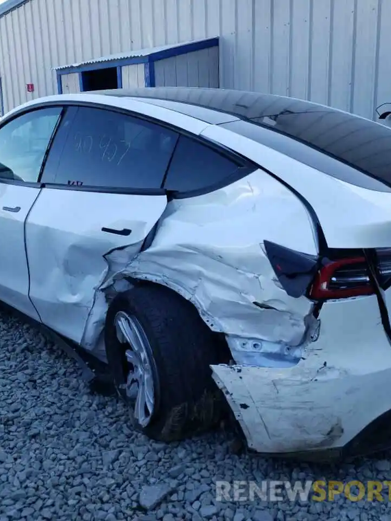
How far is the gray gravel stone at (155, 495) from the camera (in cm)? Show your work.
Opposite edges: (142, 508), (167, 483)
Actual size ≈ 13.9 cm
Size in pixels = √((167 − 142)² + (508 − 483)²) = 35 px
Focal length ≈ 590 px
Depth = focal length × actual size ÷ size in pixels = 590 × 13.9 ÷ 35 = 234.3 cm
